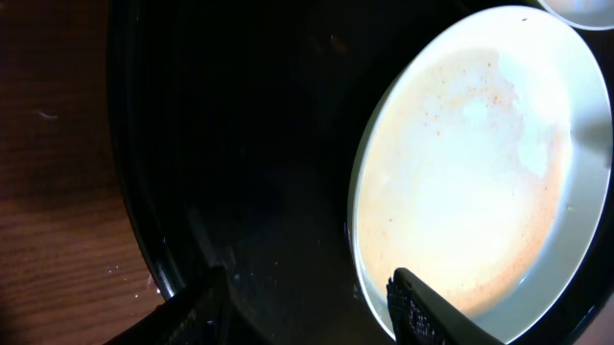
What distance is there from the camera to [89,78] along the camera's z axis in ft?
0.35

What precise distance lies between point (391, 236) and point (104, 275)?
0.414ft

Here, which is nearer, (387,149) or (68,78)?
(68,78)

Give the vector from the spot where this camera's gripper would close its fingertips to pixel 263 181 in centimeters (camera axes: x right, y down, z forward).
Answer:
(-1.8, -3.0, 3.5)

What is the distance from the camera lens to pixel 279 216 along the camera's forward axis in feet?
0.44

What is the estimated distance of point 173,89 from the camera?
111 mm

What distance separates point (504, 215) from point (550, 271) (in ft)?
0.19

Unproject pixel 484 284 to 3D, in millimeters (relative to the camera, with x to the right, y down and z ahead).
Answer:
(108, 68, 190)

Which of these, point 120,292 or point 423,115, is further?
point 423,115

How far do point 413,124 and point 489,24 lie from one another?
60 mm

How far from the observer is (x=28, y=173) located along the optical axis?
0.10 meters

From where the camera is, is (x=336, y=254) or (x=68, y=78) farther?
(x=336, y=254)

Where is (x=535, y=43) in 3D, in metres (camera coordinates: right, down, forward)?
(0.119, -0.068, 0.161)

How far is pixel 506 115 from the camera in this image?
0.17m

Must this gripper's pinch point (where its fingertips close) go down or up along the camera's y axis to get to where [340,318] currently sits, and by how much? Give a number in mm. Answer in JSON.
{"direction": "down", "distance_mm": 40}

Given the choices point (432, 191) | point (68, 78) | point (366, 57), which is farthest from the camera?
point (432, 191)

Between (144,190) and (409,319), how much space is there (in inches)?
3.73

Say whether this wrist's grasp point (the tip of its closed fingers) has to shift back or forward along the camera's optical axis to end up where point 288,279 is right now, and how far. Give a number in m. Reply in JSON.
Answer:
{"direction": "forward", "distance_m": 0.047}

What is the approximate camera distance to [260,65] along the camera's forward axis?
0.12 metres

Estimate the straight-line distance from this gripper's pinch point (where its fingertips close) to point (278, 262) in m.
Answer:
0.04

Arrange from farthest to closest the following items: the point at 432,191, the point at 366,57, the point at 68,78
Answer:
the point at 432,191, the point at 366,57, the point at 68,78

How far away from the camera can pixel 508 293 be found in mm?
199

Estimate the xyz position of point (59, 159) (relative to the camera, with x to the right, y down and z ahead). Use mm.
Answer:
(-86, -5, 106)

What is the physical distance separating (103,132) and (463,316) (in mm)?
123

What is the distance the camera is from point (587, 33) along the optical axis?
18.7cm

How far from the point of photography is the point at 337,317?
0.512 feet

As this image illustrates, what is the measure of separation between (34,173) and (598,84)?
0.893ft
